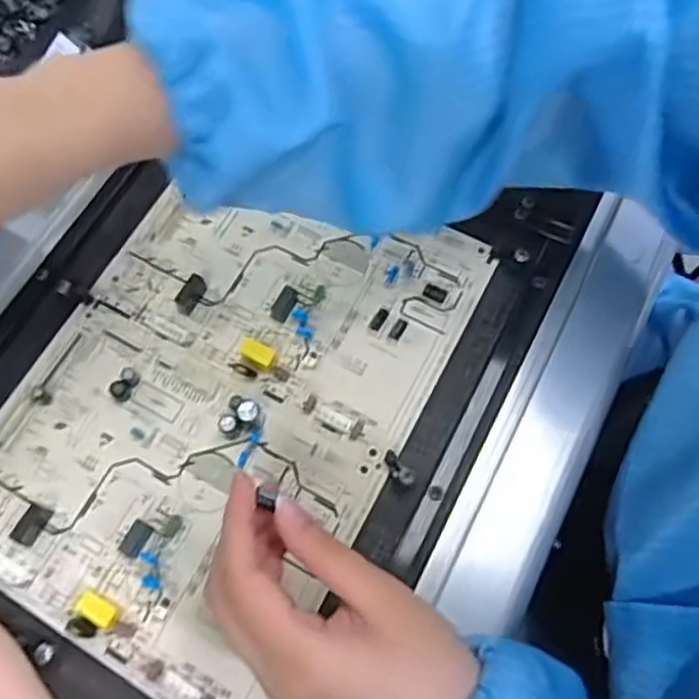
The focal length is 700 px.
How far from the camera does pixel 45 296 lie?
387 millimetres

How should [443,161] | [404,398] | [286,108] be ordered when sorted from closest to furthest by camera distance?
[286,108]
[443,161]
[404,398]

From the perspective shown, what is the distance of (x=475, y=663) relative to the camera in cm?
28.6

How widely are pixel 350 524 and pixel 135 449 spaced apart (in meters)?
0.119

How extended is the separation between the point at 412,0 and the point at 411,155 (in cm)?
6.1

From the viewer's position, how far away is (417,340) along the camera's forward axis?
39.0 centimetres

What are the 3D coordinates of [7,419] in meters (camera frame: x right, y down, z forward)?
(-0.187, 0.038, 0.372)

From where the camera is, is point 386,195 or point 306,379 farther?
point 306,379

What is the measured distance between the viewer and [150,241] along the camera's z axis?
411 millimetres

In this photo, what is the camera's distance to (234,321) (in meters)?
0.393

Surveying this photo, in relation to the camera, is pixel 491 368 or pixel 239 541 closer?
pixel 239 541

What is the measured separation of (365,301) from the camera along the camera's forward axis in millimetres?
398

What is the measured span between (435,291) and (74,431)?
213mm

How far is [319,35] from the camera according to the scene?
258 mm

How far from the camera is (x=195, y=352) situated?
1.268 ft

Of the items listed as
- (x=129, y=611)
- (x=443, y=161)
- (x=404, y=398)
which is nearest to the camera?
(x=443, y=161)

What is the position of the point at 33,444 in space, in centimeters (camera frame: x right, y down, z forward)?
(-17.1, 5.1, 36.8)

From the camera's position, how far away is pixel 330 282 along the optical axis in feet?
1.317

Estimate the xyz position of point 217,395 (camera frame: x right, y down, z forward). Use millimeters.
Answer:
(-72, 25, 376)

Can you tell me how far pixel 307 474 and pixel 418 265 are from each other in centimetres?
13.5

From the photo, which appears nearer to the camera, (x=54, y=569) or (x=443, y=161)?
(x=443, y=161)

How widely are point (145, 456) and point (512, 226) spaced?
241 millimetres

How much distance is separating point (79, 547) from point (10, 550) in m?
0.034
